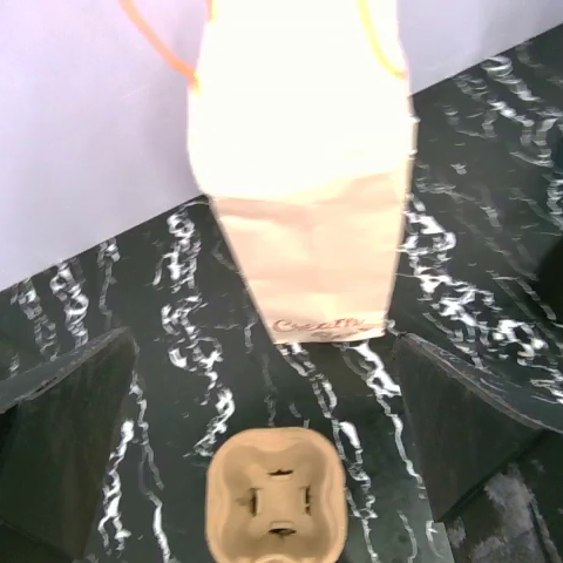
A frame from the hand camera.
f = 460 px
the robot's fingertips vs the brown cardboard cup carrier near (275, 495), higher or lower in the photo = higher
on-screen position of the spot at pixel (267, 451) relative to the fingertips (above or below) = below
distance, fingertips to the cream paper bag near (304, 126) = 13.9 cm
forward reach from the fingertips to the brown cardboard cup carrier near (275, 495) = 3.2 cm
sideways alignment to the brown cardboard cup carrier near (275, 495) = right by 0.6 cm
